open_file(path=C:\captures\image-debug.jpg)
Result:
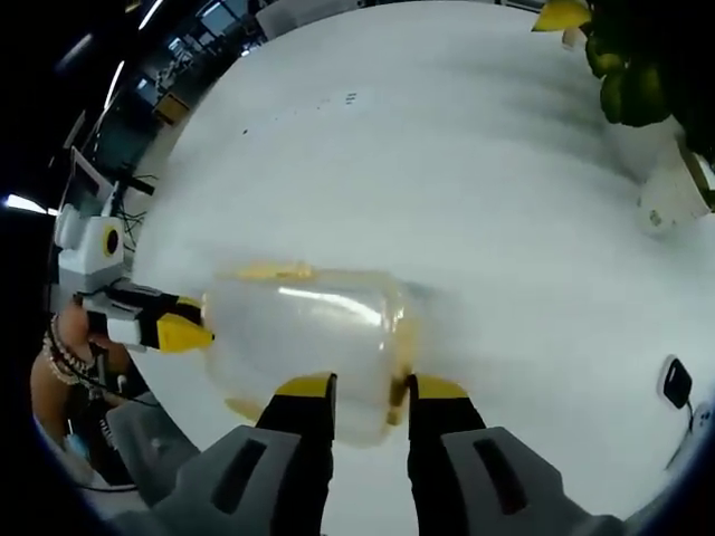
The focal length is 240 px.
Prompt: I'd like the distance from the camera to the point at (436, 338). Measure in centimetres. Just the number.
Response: 17.9

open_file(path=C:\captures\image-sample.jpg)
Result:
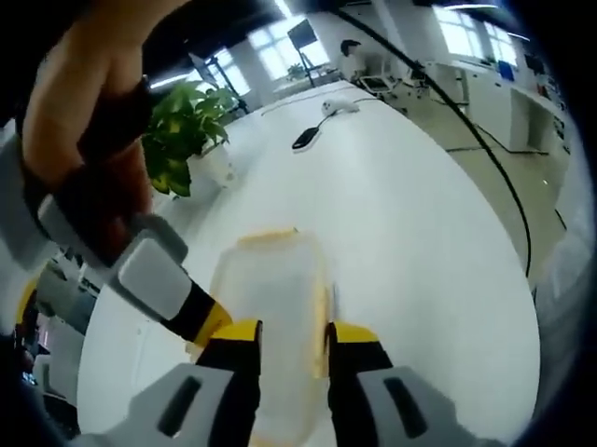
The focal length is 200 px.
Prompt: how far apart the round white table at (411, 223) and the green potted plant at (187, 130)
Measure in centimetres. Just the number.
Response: 42.1

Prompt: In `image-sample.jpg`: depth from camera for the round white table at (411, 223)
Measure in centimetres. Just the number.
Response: 20.6

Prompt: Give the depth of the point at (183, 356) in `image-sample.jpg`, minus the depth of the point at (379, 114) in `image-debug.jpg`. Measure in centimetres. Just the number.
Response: -4.1

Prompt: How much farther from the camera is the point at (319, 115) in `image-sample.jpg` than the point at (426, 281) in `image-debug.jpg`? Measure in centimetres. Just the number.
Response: 42.1

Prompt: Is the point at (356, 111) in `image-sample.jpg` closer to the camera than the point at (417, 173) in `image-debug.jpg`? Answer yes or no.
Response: no

